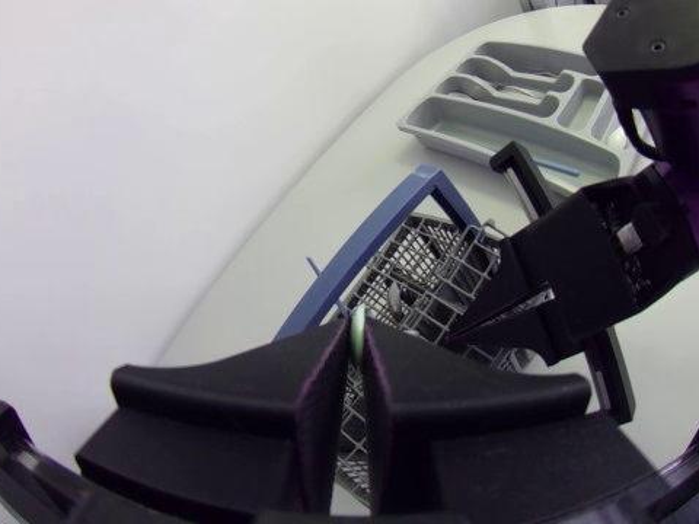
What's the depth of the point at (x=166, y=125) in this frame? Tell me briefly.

About 516 millimetres.

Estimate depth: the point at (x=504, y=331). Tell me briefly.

156 millimetres.

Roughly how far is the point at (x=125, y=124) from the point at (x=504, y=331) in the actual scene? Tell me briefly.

652 millimetres

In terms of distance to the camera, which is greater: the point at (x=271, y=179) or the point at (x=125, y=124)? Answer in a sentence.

The point at (x=271, y=179), it's more distant.

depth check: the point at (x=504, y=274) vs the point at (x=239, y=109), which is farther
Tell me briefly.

The point at (x=239, y=109).

